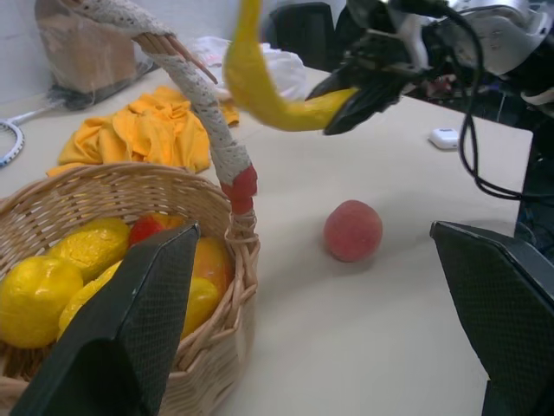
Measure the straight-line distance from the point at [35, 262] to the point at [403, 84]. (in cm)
31.8
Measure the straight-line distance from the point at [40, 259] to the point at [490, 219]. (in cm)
48.3
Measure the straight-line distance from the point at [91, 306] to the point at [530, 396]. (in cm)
8.3
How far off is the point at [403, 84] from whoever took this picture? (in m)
0.281
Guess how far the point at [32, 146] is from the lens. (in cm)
49.2
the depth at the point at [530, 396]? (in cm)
6.2
